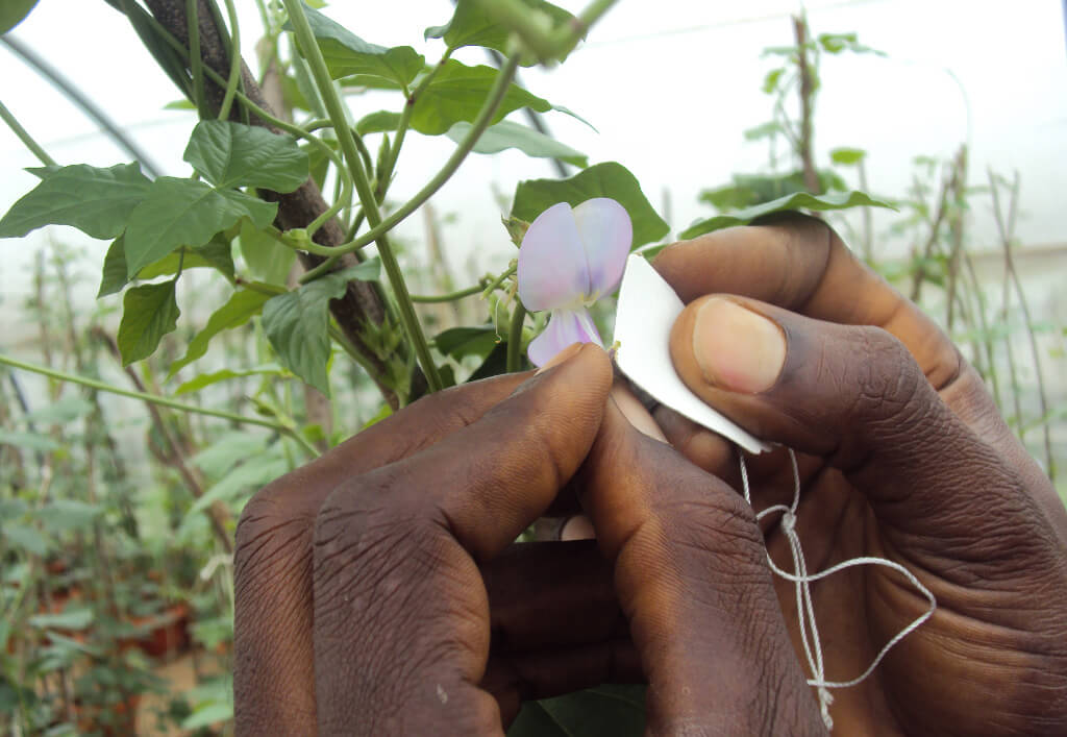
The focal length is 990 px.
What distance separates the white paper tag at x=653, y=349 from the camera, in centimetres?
17.4 cm
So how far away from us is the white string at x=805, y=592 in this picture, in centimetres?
17.3 cm
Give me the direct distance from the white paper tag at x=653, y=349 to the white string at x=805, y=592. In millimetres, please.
50 mm
